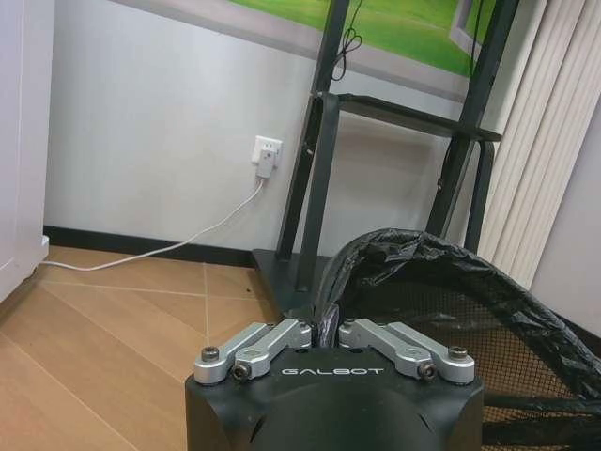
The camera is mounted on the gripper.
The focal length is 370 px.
estimated 3D distance, the bin at pixel (488, 338) to the spot at pixel (23, 200): 0.818 metres
depth at the bin at pixel (488, 338): 0.289 metres
viewer distance to the spot at pixel (159, 287): 0.979 metres
viewer distance to the spot at pixel (576, 128): 1.253 metres
